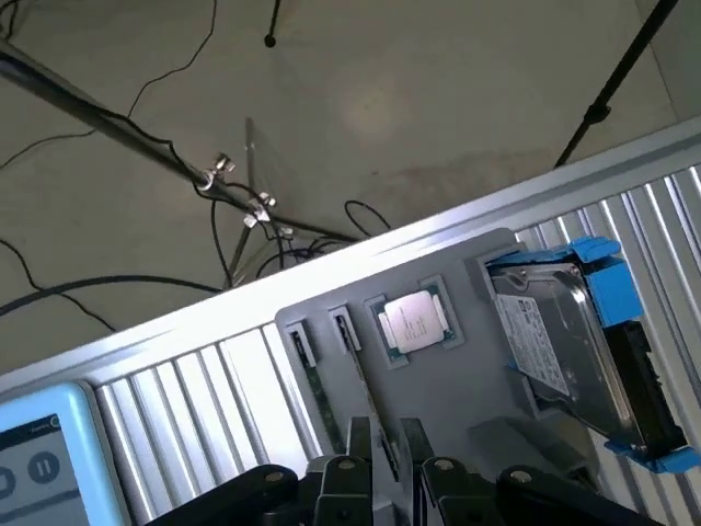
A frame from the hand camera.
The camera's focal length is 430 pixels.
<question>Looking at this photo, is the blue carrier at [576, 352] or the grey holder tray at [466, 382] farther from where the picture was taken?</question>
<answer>The grey holder tray is further away.</answer>
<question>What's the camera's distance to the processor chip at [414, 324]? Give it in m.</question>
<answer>It's about 0.335 meters away.</answer>
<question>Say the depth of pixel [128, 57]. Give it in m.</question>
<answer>That's 1.246 meters.</answer>
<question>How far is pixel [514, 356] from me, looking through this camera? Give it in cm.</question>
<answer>Looks like 32.5 centimeters.</answer>
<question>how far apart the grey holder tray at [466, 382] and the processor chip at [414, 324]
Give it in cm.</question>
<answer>Around 6.7 centimeters.</answer>
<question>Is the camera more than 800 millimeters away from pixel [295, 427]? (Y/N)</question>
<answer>N.</answer>
